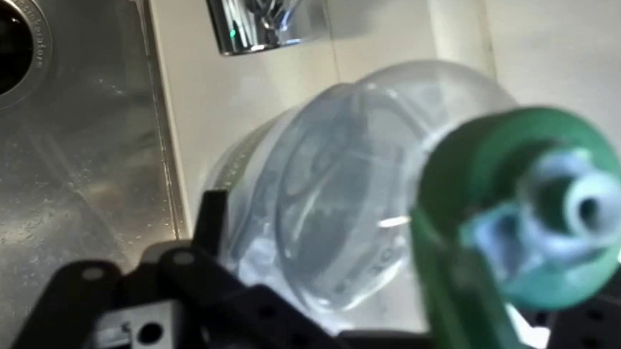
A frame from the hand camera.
**please estimate depth for the point at (x=495, y=190)
Measure in m. Roughly is fine. Return JSON.**
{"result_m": 0.08}

**how about the point at (x=175, y=278), is it farther than 0.075 meters from the camera
Return JSON.**
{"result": true}

**From where this photo was taken, how far away is the point at (x=146, y=292)? Measure in m. Roughly is fine. Return JSON.**
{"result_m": 0.11}

**The point at (x=165, y=14): how much farther than the point at (x=612, y=2)? Measure in m. Roughly is fine. Return JSON.**
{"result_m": 0.11}

**Tell me how far it is between the point at (x=165, y=14) and the point at (x=612, y=2). Measure in m. Roughly is fine. Return JSON.**
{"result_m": 0.20}

**what depth is the point at (x=205, y=173) at
Measure in m. Roughly is fine. Return JSON.**
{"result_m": 0.28}

**Roughly how far is the point at (x=175, y=278) from the point at (x=205, y=173) in the actual scene? Measure in m. Roughly is fine. Return JSON.**
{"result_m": 0.18}

